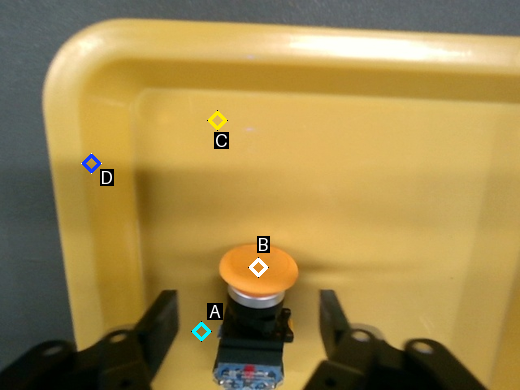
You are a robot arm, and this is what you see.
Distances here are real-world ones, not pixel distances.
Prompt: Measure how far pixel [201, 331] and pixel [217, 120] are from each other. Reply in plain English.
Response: My estimate is 124 mm.

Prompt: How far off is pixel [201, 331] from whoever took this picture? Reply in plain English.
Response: Roughly 189 mm from the viewpoint.

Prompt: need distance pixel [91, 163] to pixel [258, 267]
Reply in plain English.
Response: Close to 89 mm.

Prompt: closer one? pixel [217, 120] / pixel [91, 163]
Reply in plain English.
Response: It's pixel [91, 163].

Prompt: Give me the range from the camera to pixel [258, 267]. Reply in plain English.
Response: About 153 mm from the camera.

